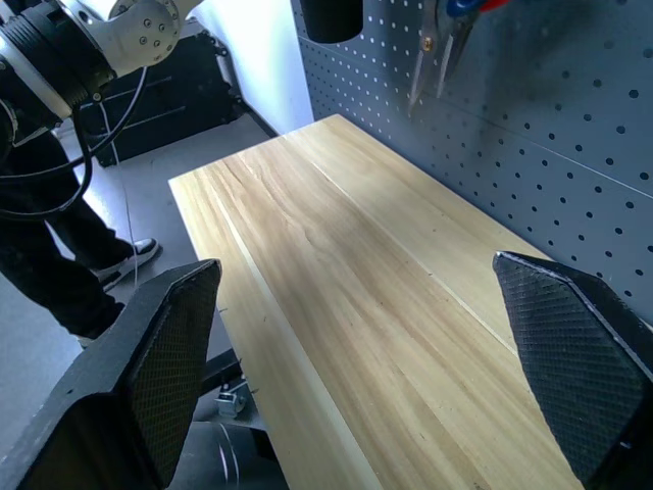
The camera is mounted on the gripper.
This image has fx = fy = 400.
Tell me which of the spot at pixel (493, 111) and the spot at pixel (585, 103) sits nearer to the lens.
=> spot at pixel (585, 103)
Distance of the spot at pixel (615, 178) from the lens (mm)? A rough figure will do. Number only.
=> 291
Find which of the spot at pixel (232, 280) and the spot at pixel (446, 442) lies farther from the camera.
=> spot at pixel (232, 280)
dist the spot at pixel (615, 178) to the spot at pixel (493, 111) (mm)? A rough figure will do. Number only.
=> 120
